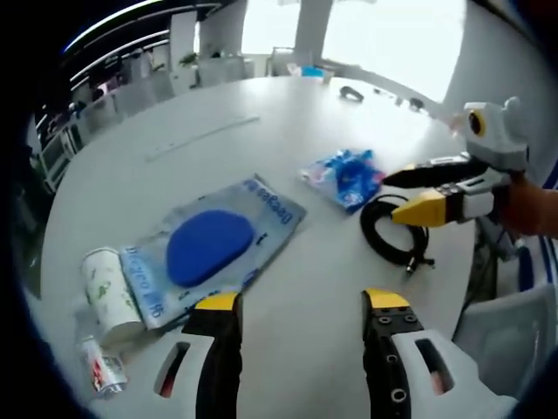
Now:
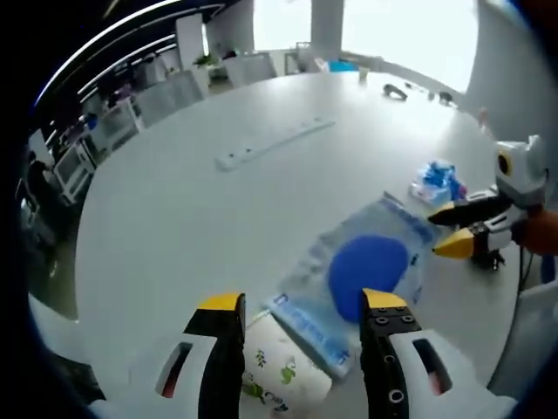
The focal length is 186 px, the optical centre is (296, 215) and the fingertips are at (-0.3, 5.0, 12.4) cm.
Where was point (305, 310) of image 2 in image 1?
[145, 263]
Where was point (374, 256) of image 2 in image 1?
[214, 229]
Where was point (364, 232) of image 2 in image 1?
[215, 208]
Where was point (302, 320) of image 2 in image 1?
[138, 269]
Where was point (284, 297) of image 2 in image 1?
[134, 249]
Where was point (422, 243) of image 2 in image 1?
[279, 223]
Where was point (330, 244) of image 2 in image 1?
[180, 215]
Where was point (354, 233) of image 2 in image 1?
[205, 208]
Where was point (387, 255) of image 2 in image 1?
[230, 231]
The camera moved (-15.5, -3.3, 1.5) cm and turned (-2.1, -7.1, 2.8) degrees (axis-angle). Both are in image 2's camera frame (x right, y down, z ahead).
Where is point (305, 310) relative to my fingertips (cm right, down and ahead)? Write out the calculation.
Same point in image 1: (145, 263)
Lens distortion: too large to triangulate
Depth: about 15.7 cm
Right of the camera: about 0.9 cm
Down from the camera: about 8.9 cm
From the fingertips = (right, down, depth) - fingertips = (0.9, 8.9, 15.7) - (-0.3, 5.0, 12.4) = (1.2, 3.9, 3.3) cm
Between the fingers? no
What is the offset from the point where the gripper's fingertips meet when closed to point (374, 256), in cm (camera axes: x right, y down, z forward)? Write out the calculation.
Same point in image 1: (214, 229)
Lens distortion: too large to triangulate
Depth: about 19.1 cm
Right of the camera: about 8.7 cm
Down from the camera: about 4.6 cm
From the fingertips = (right, down, depth) - fingertips = (8.7, 4.6, 19.1) - (-0.3, 5.0, 12.4) = (9.0, -0.4, 6.7) cm
Between the fingers? no
